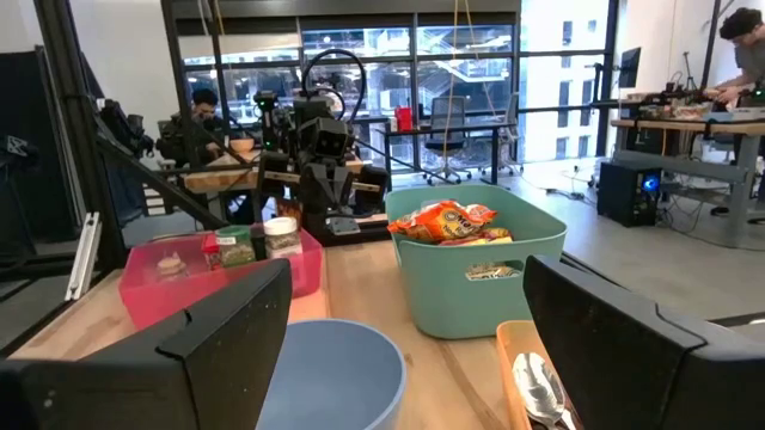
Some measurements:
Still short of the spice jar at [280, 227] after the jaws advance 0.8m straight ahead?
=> No
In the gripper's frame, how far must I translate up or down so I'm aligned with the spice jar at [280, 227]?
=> 14.9cm down
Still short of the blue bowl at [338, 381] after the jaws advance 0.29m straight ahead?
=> No
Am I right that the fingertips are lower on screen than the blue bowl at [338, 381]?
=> No
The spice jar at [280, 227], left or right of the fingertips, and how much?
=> 14.7cm left
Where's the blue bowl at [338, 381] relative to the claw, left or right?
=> Left
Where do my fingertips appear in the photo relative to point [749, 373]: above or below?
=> Above
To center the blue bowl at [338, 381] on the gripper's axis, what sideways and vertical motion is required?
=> 4.7cm left, 20.4cm down
